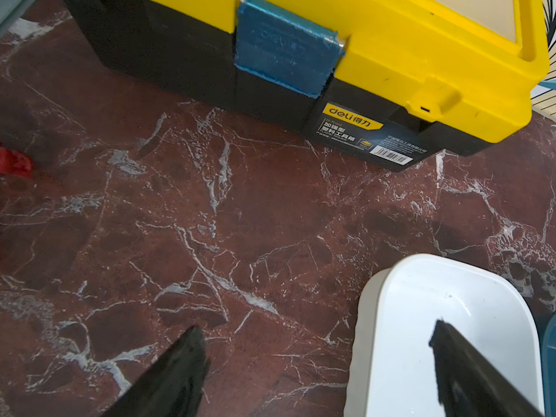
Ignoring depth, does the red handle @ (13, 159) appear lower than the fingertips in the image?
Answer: no
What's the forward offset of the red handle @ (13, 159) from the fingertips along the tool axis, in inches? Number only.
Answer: 4.9
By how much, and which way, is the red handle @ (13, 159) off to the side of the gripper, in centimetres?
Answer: left 21.7
